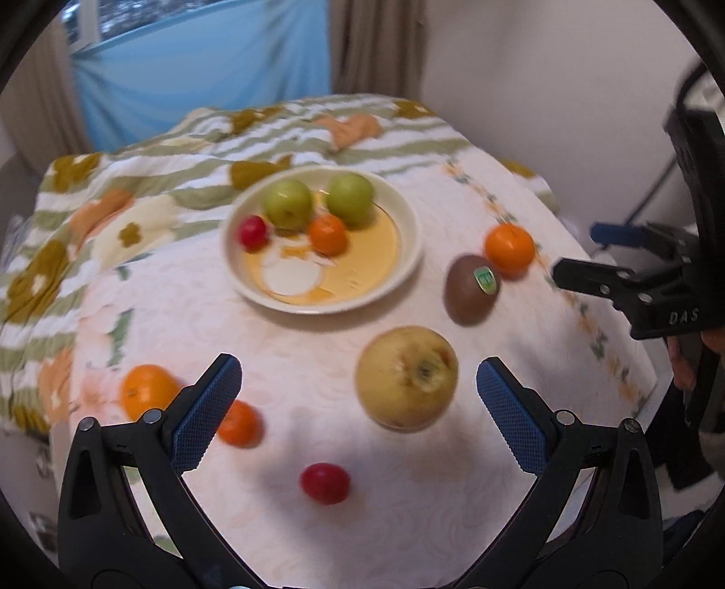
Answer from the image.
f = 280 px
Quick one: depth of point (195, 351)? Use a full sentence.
Relative to the camera, point (195, 351) sits at a depth of 21.1cm.

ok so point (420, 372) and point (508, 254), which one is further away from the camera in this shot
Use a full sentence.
Between point (420, 372) and point (508, 254), the greater distance from the camera belongs to point (508, 254).

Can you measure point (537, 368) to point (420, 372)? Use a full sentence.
As the crow flies, point (537, 368) to point (420, 372) is 14.1cm.

